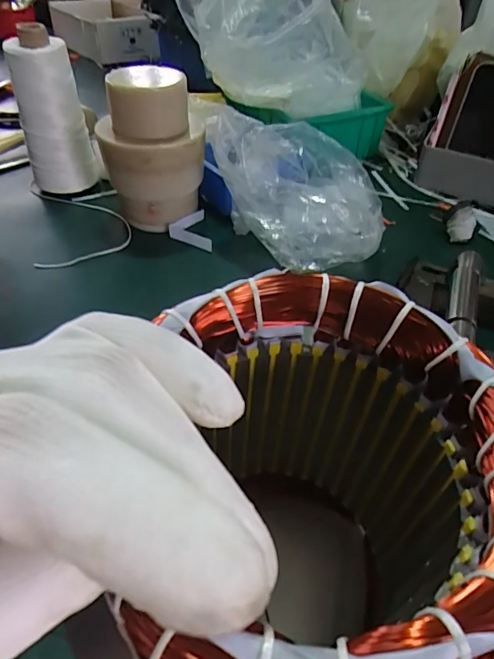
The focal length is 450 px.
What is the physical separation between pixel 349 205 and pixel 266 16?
1.257 ft

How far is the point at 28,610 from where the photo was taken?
0.254ft

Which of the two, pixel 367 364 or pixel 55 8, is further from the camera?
pixel 55 8

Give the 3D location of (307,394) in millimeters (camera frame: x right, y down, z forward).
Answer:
(28, 30, 205)

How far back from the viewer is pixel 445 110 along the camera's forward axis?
589 millimetres

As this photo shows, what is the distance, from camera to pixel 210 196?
1.938 ft

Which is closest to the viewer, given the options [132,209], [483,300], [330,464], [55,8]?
[330,464]

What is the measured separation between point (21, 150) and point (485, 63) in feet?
1.99

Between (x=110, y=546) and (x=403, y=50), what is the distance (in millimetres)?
714

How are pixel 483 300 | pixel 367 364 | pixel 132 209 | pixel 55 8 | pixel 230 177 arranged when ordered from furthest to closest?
pixel 55 8, pixel 132 209, pixel 230 177, pixel 483 300, pixel 367 364

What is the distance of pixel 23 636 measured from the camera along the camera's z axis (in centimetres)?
8.0

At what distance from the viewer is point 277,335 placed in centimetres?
18.5

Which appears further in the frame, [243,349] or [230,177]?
[230,177]

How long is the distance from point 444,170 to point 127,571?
63.6 cm

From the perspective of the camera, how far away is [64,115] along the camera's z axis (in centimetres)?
51.9

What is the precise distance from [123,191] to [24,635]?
0.46m

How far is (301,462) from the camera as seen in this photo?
22.9 cm

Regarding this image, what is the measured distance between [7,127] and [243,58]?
15.55 inches

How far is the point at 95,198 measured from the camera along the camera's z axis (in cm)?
56.0

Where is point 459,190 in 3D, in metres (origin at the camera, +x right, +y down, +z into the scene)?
(0.277, -0.182, 0.585)

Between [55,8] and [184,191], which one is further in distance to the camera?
[55,8]

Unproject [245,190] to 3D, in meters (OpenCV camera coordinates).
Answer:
(-0.001, -0.145, 0.467)

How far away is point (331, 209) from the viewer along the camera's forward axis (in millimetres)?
455
